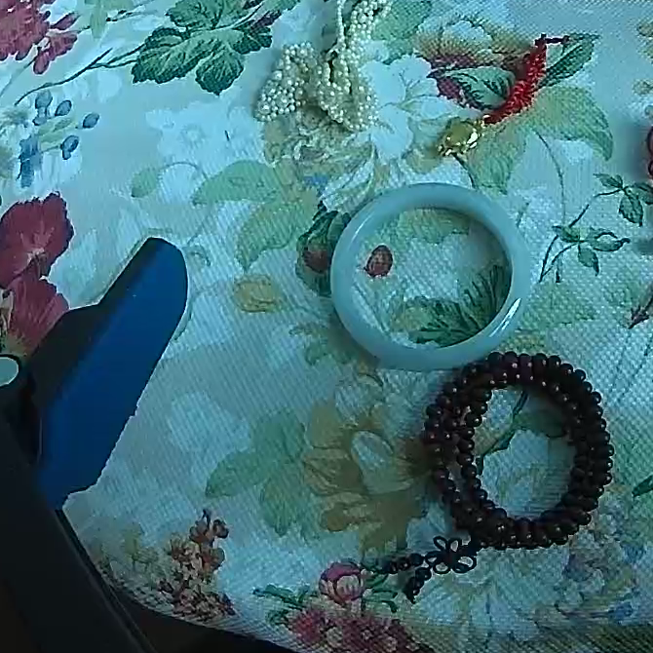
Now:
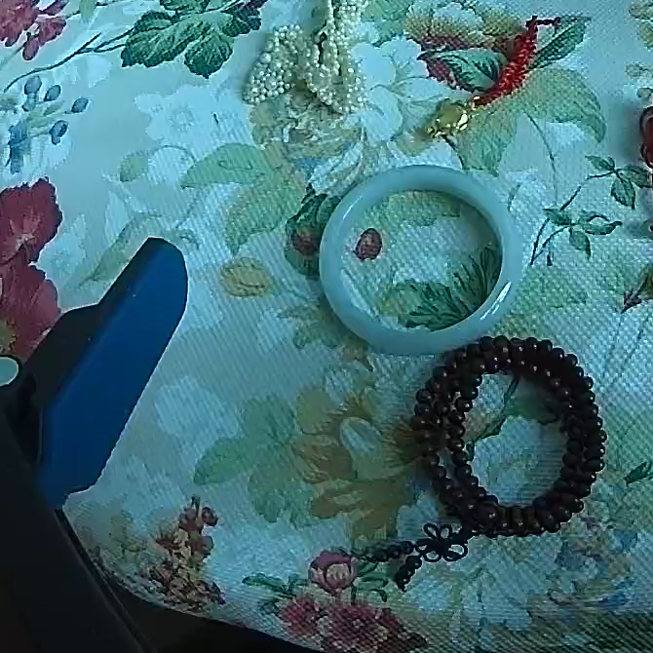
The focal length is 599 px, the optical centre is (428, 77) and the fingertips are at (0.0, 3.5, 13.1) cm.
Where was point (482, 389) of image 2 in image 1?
[491, 404]
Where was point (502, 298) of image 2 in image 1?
[511, 315]
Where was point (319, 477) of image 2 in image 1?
[329, 490]
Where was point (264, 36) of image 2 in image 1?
[275, 54]
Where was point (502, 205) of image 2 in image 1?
[511, 222]
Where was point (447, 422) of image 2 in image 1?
[457, 437]
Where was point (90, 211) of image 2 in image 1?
[101, 227]
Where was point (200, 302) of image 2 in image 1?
[211, 318]
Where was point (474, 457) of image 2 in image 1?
[483, 471]
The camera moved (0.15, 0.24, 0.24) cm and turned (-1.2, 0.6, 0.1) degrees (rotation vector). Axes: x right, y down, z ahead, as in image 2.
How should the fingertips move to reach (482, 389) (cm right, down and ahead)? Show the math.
Same point in image 1: (491, 404)
Lens distortion: too large to triangulate
Depth ≈ 17.4 cm
Right of the camera ≈ 1.7 cm
Down from the camera ≈ 10.1 cm
Offset = (right, down, depth) - fingertips = (1.7, 10.1, 17.4) - (0.0, 3.5, 13.1) = (1.7, 6.6, 4.3) cm
If I closed now, would that point be between the fingertips? no
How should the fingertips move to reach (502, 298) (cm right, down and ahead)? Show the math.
Same point in image 1: (511, 315)
Lens distortion: too large to triangulate
Depth ≈ 18.4 cm
Right of the camera ≈ 2.4 cm
Down from the camera ≈ 7.2 cm
Offset = (right, down, depth) - fingertips = (2.4, 7.2, 18.4) - (0.0, 3.5, 13.1) = (2.4, 3.7, 5.3) cm
If I closed now, would that point be between the fingertips? no
